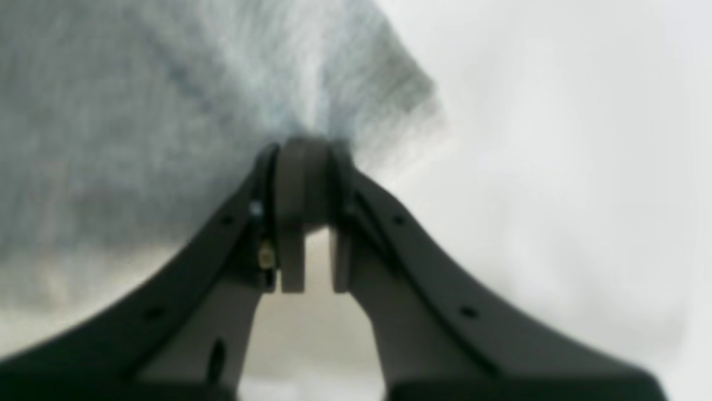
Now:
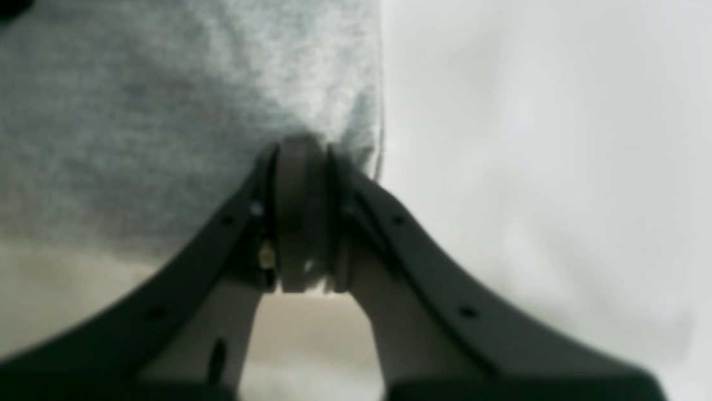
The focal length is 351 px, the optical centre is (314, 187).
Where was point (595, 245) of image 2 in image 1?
hidden
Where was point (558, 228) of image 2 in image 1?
hidden
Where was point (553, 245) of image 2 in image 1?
hidden
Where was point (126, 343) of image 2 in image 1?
on the gripper
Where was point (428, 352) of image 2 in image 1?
on the gripper
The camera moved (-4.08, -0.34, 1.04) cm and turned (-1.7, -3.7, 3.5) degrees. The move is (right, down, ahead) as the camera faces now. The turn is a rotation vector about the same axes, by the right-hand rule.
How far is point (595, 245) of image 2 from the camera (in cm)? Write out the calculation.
In image 1: hidden, so can't triangulate
Estimated depth ≈ 11.1 cm
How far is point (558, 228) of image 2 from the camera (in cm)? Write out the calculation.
In image 1: hidden, so can't triangulate
Estimated depth ≈ 11.5 cm
